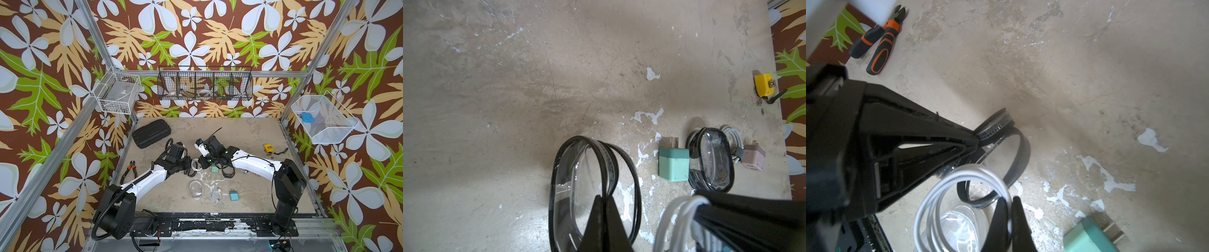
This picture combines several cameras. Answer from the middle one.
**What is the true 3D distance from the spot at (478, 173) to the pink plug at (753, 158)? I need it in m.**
0.493m

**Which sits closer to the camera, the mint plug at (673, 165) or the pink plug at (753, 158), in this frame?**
the mint plug

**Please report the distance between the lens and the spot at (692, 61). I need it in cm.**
28.6cm

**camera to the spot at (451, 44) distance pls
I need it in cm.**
13.5cm

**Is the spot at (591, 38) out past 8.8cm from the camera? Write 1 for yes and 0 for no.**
1

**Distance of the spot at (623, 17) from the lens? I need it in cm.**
22.2cm

